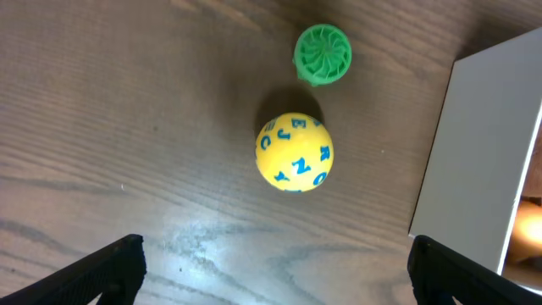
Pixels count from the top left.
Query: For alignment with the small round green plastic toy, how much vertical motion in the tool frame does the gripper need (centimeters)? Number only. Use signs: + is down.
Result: -4
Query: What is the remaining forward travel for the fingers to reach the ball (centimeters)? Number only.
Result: 11
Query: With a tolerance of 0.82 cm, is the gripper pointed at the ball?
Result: no
